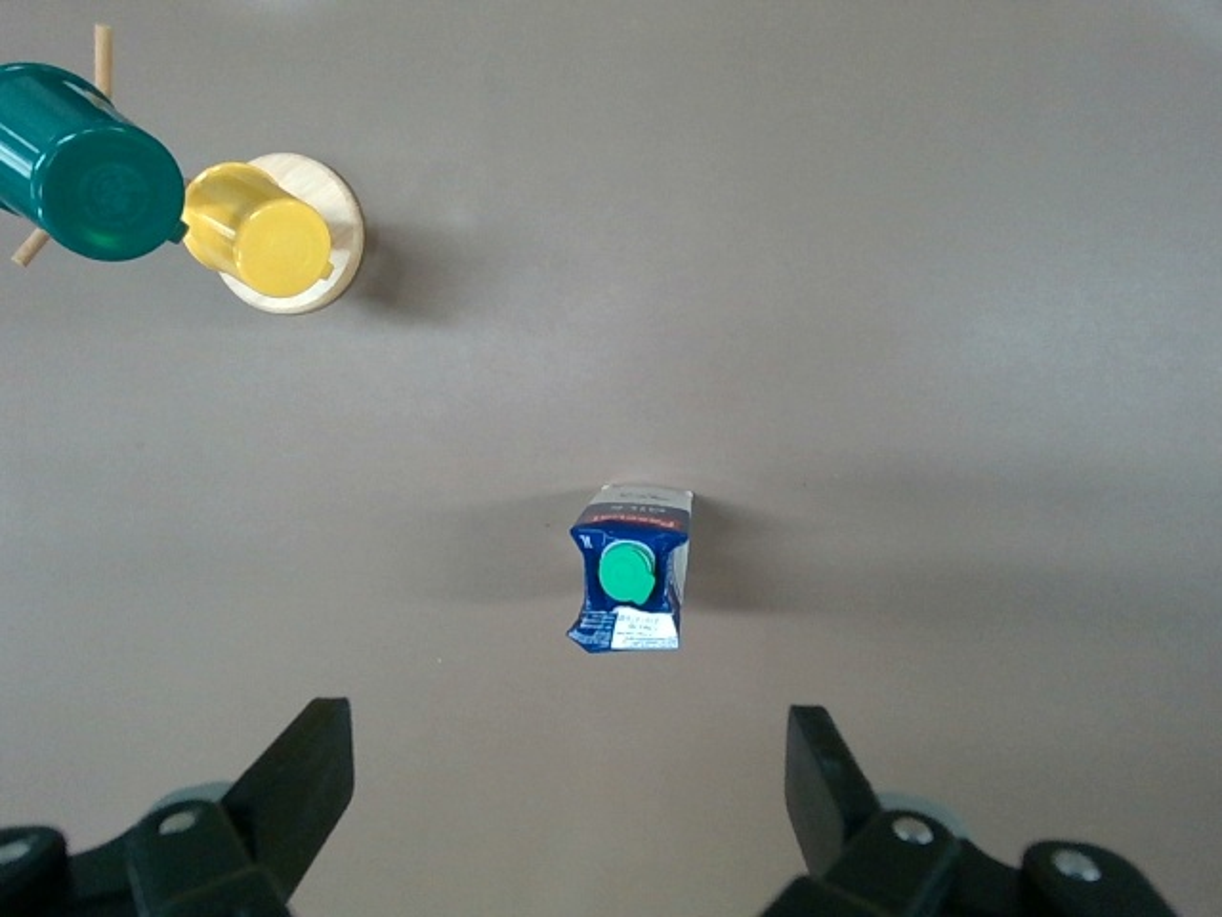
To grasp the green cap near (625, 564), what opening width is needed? Around 3.2cm.
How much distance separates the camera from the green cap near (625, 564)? Around 42.4cm.
